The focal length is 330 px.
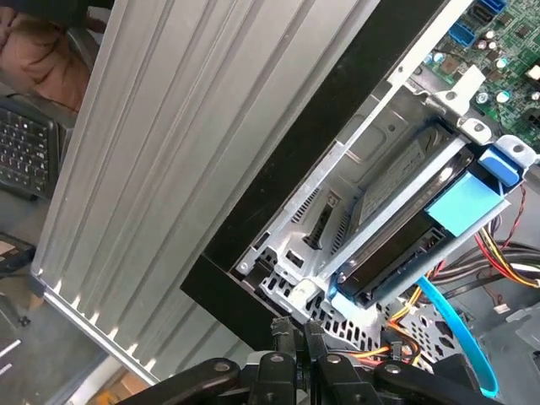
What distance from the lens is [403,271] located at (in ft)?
0.60

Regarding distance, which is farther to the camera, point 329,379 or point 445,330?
point 445,330

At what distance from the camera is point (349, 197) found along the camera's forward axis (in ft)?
1.08

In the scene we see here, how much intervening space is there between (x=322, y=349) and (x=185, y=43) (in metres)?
0.32

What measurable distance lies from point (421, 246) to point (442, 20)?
0.343 ft

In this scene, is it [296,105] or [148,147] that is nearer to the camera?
[296,105]

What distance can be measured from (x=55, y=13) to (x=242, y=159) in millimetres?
391

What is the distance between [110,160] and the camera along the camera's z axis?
41.9 centimetres

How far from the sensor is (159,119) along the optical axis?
37.7 centimetres

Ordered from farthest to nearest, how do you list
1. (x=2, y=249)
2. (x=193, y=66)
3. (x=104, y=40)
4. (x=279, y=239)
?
(x=2, y=249) > (x=104, y=40) > (x=193, y=66) > (x=279, y=239)

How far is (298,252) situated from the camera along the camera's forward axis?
217 mm

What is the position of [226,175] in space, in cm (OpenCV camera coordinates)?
(-4.8, -3.4, 37.4)

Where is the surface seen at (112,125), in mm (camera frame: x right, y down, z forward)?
(-189, -98, 399)

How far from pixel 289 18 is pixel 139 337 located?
491 millimetres

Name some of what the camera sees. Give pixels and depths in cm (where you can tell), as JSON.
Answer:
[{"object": "thin blue data cable", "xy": [467, 338]}, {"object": "metal drive cage", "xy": [371, 160], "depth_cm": 31.3}, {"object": "disk", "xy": [395, 258], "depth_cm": 18.0}]

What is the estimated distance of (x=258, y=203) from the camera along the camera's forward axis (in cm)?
17.1

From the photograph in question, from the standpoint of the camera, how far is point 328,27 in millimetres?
291

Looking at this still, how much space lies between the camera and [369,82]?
136 millimetres
